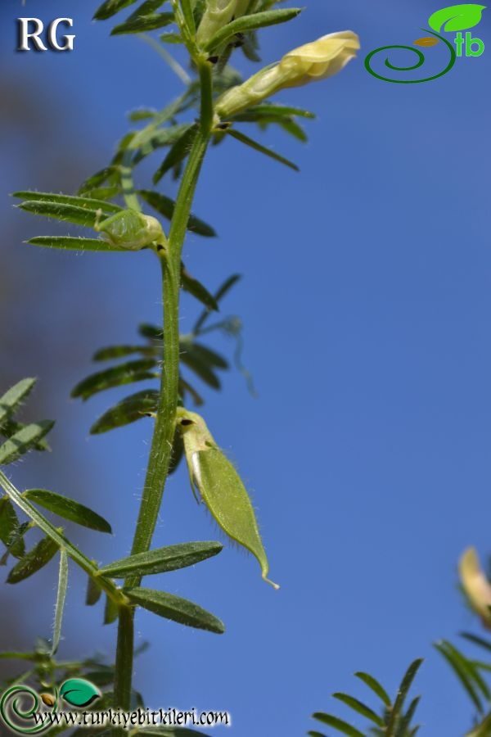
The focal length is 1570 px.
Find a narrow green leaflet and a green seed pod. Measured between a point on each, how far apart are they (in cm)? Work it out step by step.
Narrow green leaflet: pixel (163, 560), depth ~ 22.0 cm
Green seed pod: pixel (220, 487), depth ~ 23.2 cm
Gap across the image ~ 1.2 cm
Depth gap = 23.2 - 22.0 = 1.2 cm
Straight-line distance = sqrt(gap across the image**2 + depth gap**2) = sqrt(1.2**2 + 1.2**2) = 1.7 cm
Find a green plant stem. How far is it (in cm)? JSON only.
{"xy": [168, 386], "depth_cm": 22.8}
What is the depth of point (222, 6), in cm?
24.2
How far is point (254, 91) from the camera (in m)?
0.251
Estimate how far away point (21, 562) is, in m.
0.240
